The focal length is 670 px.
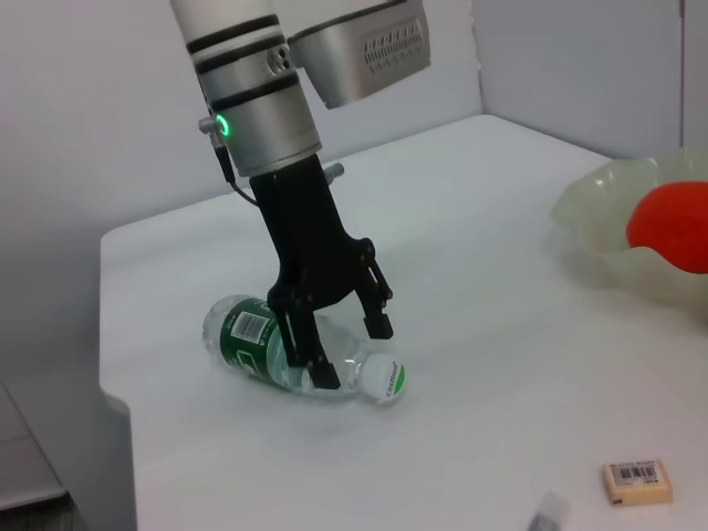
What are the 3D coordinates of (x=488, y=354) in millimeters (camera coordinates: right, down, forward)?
(97, 67, 511)

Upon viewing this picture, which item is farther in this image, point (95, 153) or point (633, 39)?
point (95, 153)

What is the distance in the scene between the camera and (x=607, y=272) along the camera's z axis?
57.7 cm

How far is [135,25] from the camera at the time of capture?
83.5 centimetres

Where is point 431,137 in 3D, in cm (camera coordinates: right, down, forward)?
(10.4, -19.1, 98.9)

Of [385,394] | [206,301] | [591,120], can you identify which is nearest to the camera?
[385,394]

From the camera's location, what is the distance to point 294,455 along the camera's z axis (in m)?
0.458

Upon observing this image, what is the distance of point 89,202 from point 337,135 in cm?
35.6

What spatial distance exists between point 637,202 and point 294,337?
376 mm

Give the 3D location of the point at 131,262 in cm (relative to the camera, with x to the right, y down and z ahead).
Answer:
(-27.5, -0.5, 80.4)

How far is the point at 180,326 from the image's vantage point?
0.646 m

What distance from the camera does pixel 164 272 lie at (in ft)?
2.496

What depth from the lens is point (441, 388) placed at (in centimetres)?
48.6

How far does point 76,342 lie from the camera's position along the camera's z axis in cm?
97.3

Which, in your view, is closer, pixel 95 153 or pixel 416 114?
pixel 95 153

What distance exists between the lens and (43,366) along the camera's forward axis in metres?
0.975

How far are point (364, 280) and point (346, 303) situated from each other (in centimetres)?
17.9

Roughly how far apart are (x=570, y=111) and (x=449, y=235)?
0.877 ft

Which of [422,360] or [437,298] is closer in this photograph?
[422,360]

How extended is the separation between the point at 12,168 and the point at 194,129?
0.749ft

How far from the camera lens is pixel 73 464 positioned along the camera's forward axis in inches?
41.66

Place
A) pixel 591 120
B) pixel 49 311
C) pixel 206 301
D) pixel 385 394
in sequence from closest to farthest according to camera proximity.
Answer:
pixel 385 394, pixel 206 301, pixel 591 120, pixel 49 311

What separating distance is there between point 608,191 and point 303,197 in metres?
0.351
